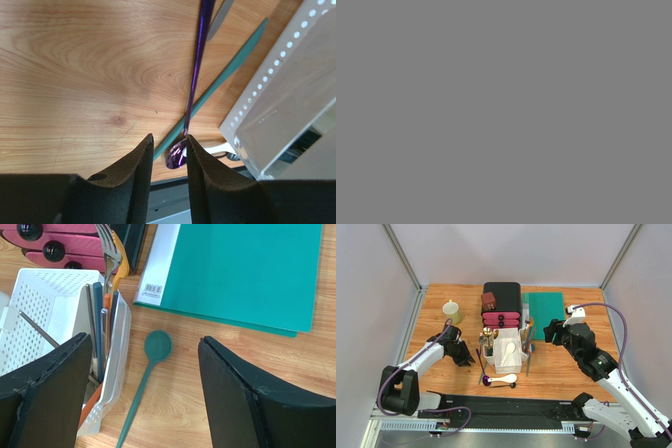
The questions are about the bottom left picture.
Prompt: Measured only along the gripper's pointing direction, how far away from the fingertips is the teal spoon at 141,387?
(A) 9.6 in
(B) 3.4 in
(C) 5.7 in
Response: B

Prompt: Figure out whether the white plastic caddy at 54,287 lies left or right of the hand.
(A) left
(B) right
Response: A

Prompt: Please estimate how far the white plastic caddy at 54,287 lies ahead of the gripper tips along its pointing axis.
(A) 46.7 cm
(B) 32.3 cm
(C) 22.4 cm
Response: C

